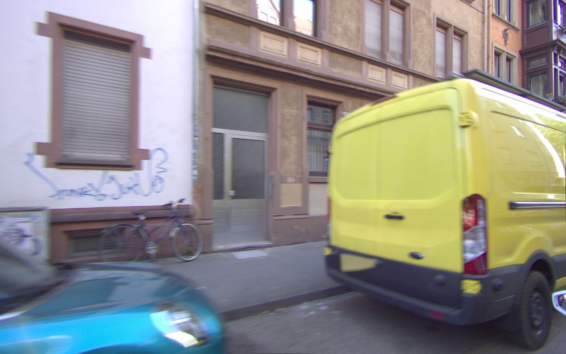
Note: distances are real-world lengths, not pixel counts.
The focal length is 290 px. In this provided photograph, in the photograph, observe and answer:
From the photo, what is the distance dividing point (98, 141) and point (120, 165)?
57cm

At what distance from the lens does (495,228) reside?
2515mm

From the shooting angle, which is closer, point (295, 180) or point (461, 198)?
point (461, 198)

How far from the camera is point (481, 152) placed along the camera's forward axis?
2.48 metres

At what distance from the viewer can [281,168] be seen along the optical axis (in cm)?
678

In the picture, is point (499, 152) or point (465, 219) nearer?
point (465, 219)

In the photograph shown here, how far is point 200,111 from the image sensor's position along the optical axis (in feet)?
19.0

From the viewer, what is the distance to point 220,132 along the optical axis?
627 cm

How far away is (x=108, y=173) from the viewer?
198 inches

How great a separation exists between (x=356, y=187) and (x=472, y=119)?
1312 mm

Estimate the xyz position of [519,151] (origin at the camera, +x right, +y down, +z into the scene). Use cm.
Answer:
(229, -26, 283)

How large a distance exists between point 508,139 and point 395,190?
1.14m

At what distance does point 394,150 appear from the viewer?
9.62 ft

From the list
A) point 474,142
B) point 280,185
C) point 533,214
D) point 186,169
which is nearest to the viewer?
point 474,142

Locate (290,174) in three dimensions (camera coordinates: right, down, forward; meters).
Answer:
(0.12, -0.10, 6.93)

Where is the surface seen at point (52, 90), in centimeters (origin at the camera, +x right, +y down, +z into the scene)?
(-375, -137, 466)

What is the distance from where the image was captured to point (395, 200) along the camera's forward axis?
2.86m

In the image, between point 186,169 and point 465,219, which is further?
point 186,169

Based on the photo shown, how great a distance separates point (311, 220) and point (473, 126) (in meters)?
4.96

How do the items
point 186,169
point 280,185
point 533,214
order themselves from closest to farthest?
1. point 533,214
2. point 186,169
3. point 280,185

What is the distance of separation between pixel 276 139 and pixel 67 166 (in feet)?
13.0

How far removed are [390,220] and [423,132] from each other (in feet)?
2.85

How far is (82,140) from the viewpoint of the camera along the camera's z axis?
16.4ft
